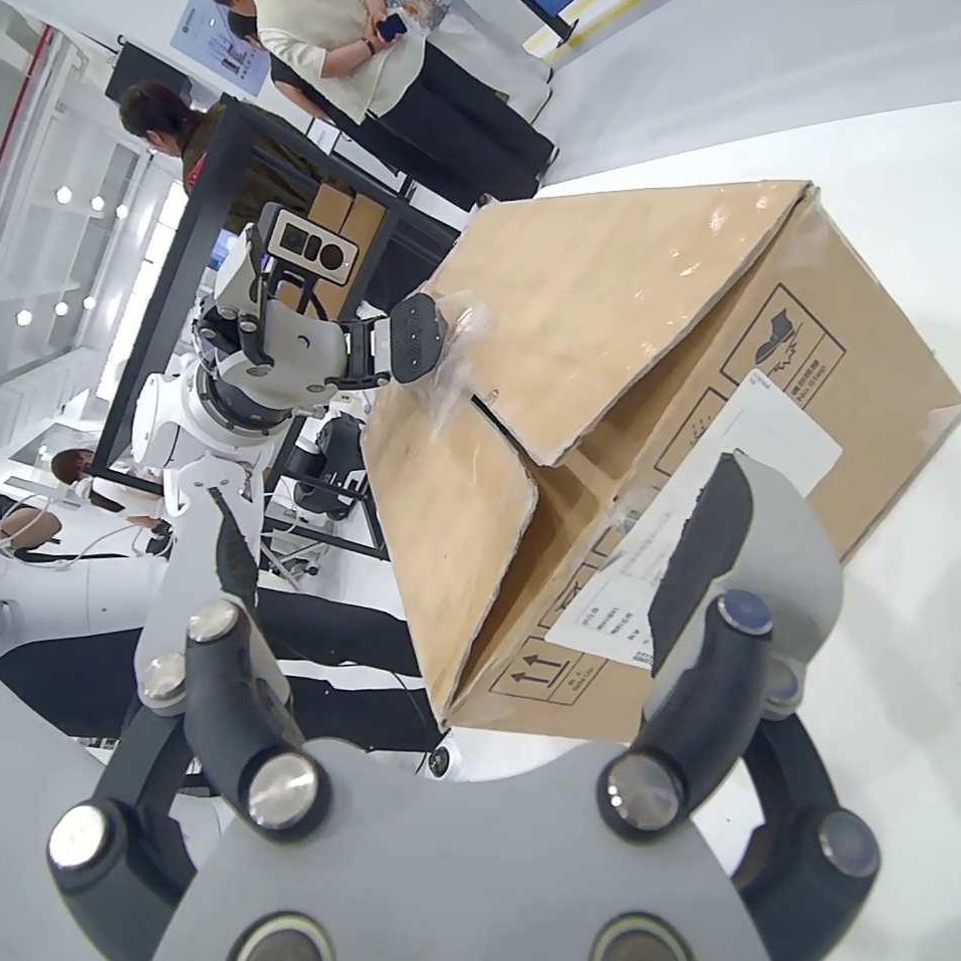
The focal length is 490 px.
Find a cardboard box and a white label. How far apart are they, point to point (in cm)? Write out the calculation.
Cardboard box: at (658, 318), depth ≈ 17.0 cm
White label: at (761, 422), depth ≈ 18.2 cm
Difference in the image plane ≈ 5.6 cm
Depth difference = 18.2 - 17.0 = 1.2 cm
Straight-line distance = sqrt(difference in the image plane^2 + depth difference^2) = sqrt(5.6^2 + 1.2^2) = 5.7 cm
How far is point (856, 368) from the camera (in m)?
0.186
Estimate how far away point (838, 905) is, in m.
0.056
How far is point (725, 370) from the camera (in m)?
0.165
